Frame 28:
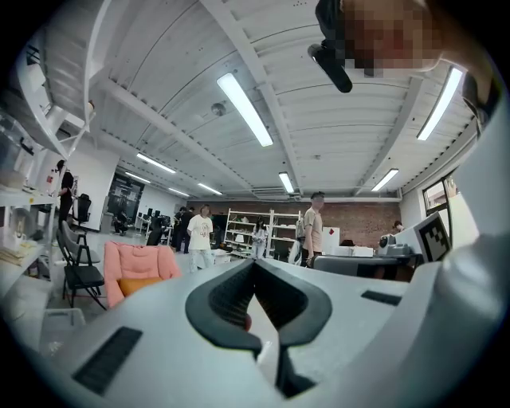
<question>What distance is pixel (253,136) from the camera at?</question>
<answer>2.15 meters, roughly.</answer>
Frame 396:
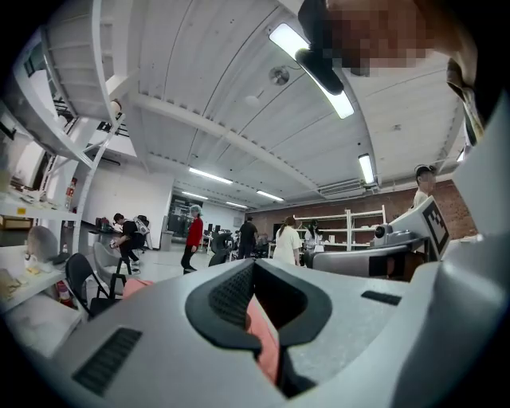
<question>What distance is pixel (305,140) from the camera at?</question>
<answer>2.05 meters from the camera.</answer>
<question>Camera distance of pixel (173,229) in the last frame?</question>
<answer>Roughly 4.32 meters from the viewpoint.</answer>
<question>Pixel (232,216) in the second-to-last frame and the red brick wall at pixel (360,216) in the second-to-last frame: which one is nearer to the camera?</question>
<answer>It looks like the red brick wall at pixel (360,216) in the second-to-last frame is nearer.</answer>
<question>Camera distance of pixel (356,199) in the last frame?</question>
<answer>Its depth is about 3.32 meters.</answer>
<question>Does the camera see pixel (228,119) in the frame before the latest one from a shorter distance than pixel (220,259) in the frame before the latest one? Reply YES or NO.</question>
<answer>YES</answer>
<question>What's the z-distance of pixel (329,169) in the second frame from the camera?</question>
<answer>Roughly 2.80 meters.</answer>
